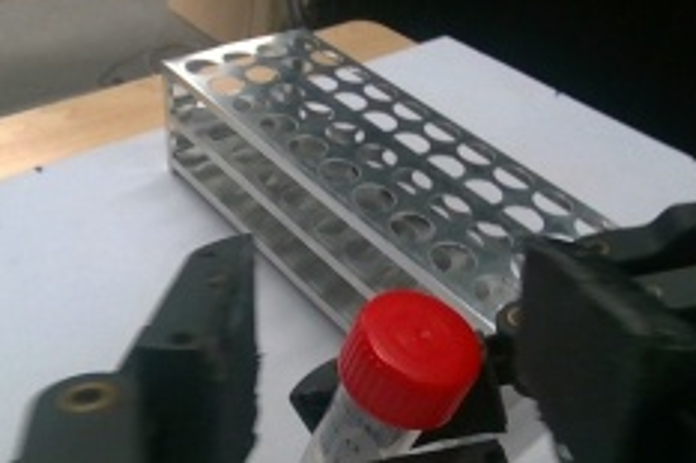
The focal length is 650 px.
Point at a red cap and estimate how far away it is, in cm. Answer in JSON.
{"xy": [413, 345], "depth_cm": 10.0}
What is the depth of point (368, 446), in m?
0.115
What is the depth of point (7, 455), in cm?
25.6
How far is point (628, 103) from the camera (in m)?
1.088
